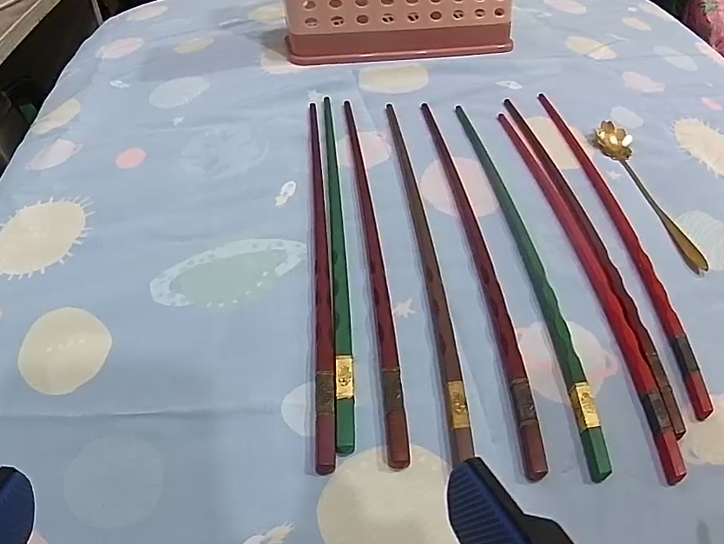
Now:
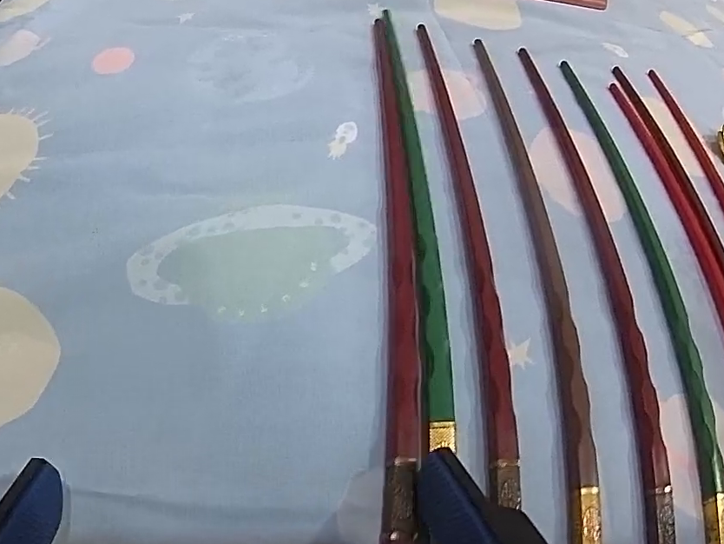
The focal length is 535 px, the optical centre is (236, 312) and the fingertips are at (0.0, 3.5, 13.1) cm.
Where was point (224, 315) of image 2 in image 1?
[211, 307]
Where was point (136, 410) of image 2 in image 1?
[159, 366]
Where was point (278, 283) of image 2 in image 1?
[243, 285]
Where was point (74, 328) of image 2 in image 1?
[119, 326]
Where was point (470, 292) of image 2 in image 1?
[369, 278]
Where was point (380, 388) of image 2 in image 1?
[310, 338]
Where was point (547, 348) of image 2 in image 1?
[425, 303]
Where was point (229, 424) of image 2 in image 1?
[216, 366]
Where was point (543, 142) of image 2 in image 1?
[432, 171]
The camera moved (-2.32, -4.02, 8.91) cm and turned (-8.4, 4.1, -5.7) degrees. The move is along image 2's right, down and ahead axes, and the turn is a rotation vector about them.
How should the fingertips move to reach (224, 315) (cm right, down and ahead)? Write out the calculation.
Match in image 1: (211, 307)
Lens distortion: small
Corrected for the turn = (211, 307) rotated by (8.4, -4.1, 5.7) degrees = (176, 223)
Shift in y = 223 - 315 = -92 px
Pixels from centre = 223 - 312 = -89 px
Depth = (focal length * move down - pixels from centre * move ahead) / shift = (535 * (-4.02) - (-89) * 8.91) / (-92) = (-2150.7 - (-792.99)) / (-92) = -1357.71 / (-92) = 14.8 cm
Right of the camera = (x - centre x) * depth / focal length = (224 - 236) * 14.8 / 535 = -0.3 cm
Down from the camera = (y - centre y) * depth / focal length = (315 - 312) * 14.8 / 535 = 0.1 cm
From the fingertips = (right, down, depth) - fingertips = (-0.3, 0.1, 14.8) - (0.0, 3.5, 13.1) = (-0.3, -3.4, 1.7) cm
Is that point where the fingertips would close? no
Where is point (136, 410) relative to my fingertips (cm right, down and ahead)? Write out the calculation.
Match in image 1: (159, 366)
Lens distortion: small
Corrected for the turn = (159, 366) rotated by (8.4, -4.1, 5.7) degrees = (119, 278)
Shift in y = 278 - 410 = -132 px
Pixels from centre = 278 - 312 = -34 px
Depth = (focal length * move down - pixels from centre * move ahead) / shift = (535 * (-4.02) - (-34) * 8.91) / (-132) = (-2150.7 - (-302.94)) / (-132) = -1847.76 / (-132) = 14.0 cm
Right of the camera = (x - centre x) * depth / focal length = (136 - 236) * 14.0 / 535 = -2.6 cm
Down from the camera = (y - centre y) * depth / focal length = (410 - 312) * 14.0 / 535 = 2.6 cm
From the fingertips = (right, down, depth) - fingertips = (-2.6, 2.6, 14.0) - (0.0, 3.5, 13.1) = (-2.6, -0.9, 0.9) cm
Is that point where the fingertips would close? maybe
